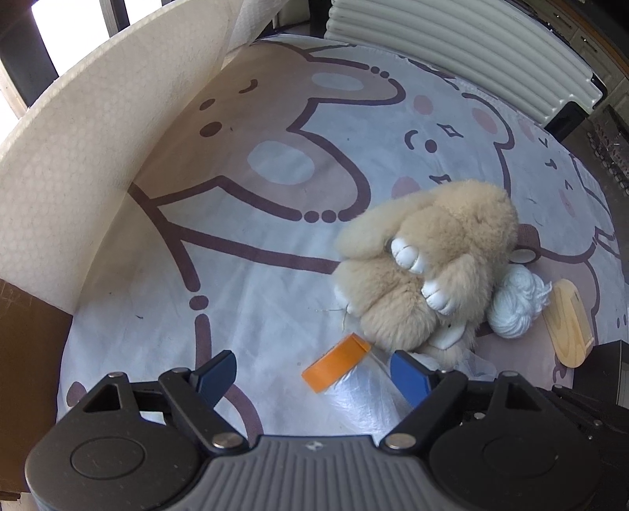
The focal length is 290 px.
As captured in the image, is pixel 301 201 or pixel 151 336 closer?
pixel 151 336

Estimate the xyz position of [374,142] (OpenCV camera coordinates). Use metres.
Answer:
(0.063, -0.151, 0.275)

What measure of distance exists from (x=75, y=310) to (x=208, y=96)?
281 millimetres

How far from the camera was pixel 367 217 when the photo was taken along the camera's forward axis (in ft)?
0.621

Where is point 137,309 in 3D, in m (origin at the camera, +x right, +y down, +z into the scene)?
(-0.142, 0.018, 0.205)

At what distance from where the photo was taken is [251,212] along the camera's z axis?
0.778ft

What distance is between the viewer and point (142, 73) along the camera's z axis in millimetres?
155

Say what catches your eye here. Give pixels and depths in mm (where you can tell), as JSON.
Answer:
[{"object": "cream textured board", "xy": [98, 130], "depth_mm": 145}, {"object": "orange-capped clear container", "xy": [346, 374]}, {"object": "bed", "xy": [275, 244], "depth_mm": 230}]

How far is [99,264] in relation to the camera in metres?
0.216

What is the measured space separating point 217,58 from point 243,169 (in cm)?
19.0

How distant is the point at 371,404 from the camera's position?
167mm

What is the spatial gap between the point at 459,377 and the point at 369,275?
106mm

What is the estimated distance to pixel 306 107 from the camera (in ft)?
0.931

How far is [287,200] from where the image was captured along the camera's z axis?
0.243 metres

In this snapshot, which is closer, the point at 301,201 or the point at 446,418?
the point at 446,418

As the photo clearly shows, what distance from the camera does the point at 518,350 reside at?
225mm

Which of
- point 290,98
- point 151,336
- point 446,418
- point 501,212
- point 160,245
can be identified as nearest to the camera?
point 446,418

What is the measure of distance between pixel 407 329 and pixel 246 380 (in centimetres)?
11.5
